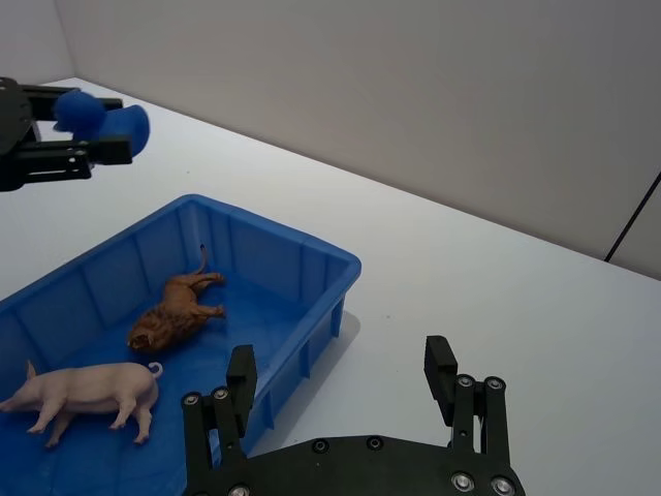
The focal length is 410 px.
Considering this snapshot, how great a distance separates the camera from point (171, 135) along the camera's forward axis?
24.59 inches

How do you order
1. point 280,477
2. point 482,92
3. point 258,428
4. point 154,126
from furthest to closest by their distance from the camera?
point 154,126
point 482,92
point 258,428
point 280,477

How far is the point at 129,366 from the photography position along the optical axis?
26.3 cm

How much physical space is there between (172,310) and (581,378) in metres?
0.328

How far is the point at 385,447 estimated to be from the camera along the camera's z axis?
0.108m

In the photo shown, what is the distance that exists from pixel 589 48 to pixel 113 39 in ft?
2.377

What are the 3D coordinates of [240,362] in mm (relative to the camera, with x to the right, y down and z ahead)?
(-35, 43, 154)

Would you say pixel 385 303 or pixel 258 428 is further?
pixel 385 303

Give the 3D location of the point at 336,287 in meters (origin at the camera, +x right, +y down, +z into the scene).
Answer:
(0.002, 0.027, 0.284)

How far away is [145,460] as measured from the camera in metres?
0.246

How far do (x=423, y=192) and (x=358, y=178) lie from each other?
93 mm

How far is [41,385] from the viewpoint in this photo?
9.78 inches

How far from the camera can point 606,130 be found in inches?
17.42

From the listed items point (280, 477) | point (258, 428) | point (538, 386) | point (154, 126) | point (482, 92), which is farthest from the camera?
point (154, 126)

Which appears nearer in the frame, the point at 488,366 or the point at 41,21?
the point at 488,366

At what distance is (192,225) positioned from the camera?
36.4 cm

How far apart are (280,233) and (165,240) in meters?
0.102

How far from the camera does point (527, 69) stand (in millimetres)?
445

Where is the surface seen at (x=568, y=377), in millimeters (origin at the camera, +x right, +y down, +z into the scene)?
(192, 105, 327)

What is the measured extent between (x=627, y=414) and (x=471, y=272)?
176mm

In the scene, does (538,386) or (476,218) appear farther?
(476,218)

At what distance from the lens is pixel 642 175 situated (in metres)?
0.446

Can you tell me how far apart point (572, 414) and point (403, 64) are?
1.361 feet
